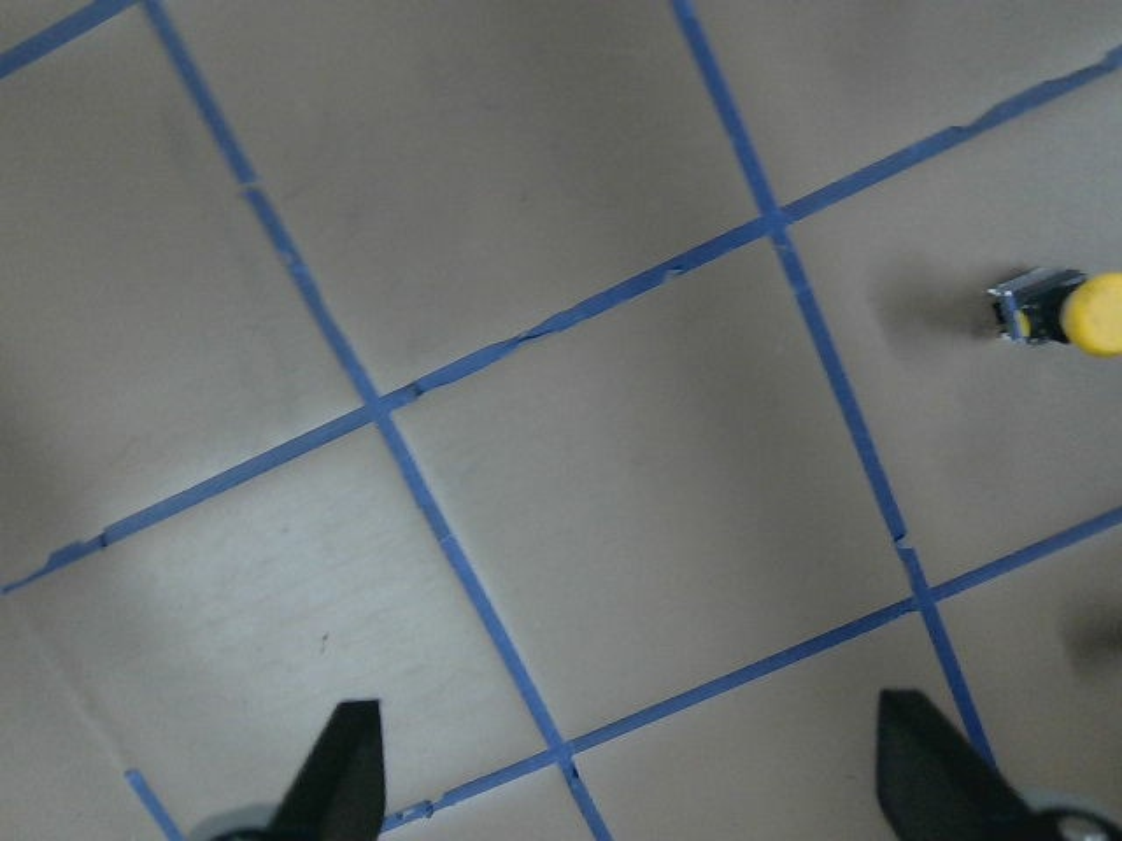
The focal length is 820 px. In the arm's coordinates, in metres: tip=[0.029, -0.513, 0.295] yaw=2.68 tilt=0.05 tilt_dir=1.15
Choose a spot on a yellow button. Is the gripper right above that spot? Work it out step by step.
Yellow button: at (1093, 307)
Spot straight below the gripper: (585, 436)
Gap right in the picture ≈ 0.233 m
Gap up in the picture ≈ 0.068 m
Picture right, in the arm's axes = (cos(yaw), sin(yaw)) = (cos(2.68), sin(2.68)) = (-0.895, 0.445)
Picture up, in the arm's axes = (-sin(yaw), cos(yaw)) = (-0.445, -0.895)
Move = gap right × picture right + gap up × picture up = 0.233 × (-0.895, 0.445) + 0.068 × (-0.445, -0.895) = (-0.239, 0.043) m
New position = tip + move = (0.029, -0.513) + (-0.239, 0.043) = (-0.210, -0.470) m
Length of the move = √((-0.239)² + 0.043²) = 0.243 m
Lined up (within 0.02 m)? 0.243 ≥ 0.02, so no
